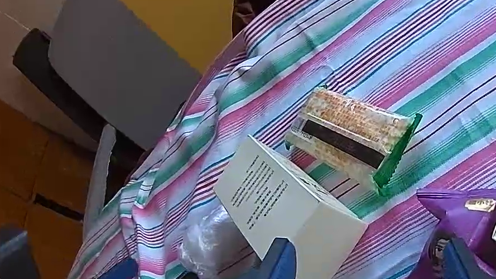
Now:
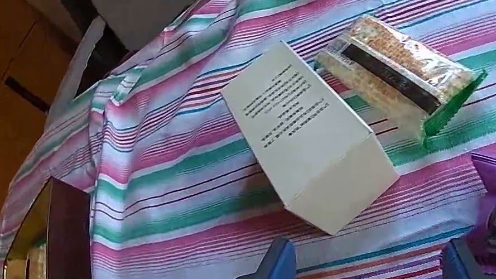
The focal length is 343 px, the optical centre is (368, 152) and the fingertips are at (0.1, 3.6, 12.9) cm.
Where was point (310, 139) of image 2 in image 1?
[279, 216]
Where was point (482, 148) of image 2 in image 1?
[430, 184]
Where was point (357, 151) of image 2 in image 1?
[316, 217]
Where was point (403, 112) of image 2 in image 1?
[357, 171]
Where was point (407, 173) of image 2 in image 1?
[373, 221]
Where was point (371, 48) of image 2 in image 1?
[323, 120]
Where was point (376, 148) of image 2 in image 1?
[334, 209]
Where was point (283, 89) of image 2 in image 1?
[255, 178]
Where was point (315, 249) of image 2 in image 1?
out of view
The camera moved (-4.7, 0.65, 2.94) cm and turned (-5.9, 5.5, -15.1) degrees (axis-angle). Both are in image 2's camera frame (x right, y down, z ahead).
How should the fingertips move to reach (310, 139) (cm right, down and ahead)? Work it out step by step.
Match in image 1: (279, 216)
Lens distortion: small
Without the rotation = (279, 216) rotated by (5.9, -5.5, 15.1) degrees = (235, 152)
Disparity in x = 235 - 310 = -75 px
Pixels from centre = 235 - 368 = -133 px
Depth = (focal length * move right - pixels from centre * move ahead) / disparity = (343 * (-4.7) - (-133) * 2.94) / (-75) = (-1612.1 - (-391.02)) / (-75) = -1221.08 / (-75) = 16.3 cm
Right of the camera = (x - centre x) * depth / focal length = (310 - 368) * 16.3 / 343 = -2.8 cm
Down from the camera = (y - centre y) * depth / focal length = (139 - 152) * 16.3 / 343 = -0.6 cm
Offset = (right, down, depth) - fingertips = (-2.8, -0.6, 16.3) - (0.1, 3.6, 12.9) = (-2.9, -4.2, 3.4) cm
Between the fingers? no
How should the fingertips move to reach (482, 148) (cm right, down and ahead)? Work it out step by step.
Match in image 1: (430, 184)
Lens distortion: small
Without the rotation = (430, 184) rotated by (5.9, -5.5, 15.1) degrees = (391, 159)
Disparity in x = 391 - 482 = -91 px
Pixels from centre = 391 - 368 = 23 px
Depth = (focal length * move right - pixels from centre * move ahead) / disparity = (343 * (-4.7) - 23 * 2.94) / (-91) = (-1612.1 - 67.62) / (-91) = -1679.72 / (-91) = 18.5 cm
Right of the camera ≈ 6.4 cm
Down from the camera ≈ -0.2 cm
Offset = (right, down, depth) - fingertips = (6.4, -0.2, 18.5) - (0.1, 3.6, 12.9) = (6.3, -3.8, 5.6) cm
Between the fingers? no
